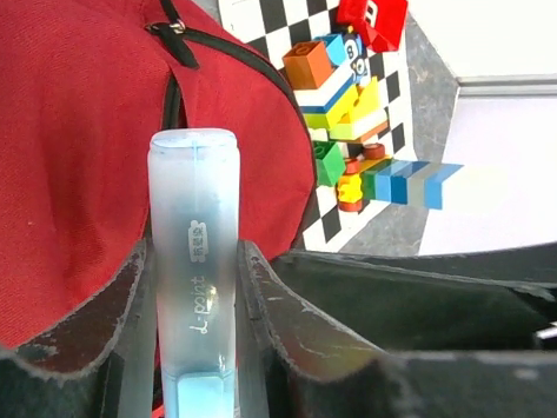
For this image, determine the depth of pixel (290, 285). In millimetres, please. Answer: approximately 182 mm
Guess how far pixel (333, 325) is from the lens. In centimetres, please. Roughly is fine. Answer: approximately 9 cm
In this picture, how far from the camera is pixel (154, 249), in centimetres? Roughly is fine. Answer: approximately 13 cm
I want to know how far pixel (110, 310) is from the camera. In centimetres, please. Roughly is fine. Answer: approximately 9 cm
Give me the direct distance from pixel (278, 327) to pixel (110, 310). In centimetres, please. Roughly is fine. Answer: approximately 3 cm
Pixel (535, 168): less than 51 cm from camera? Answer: no
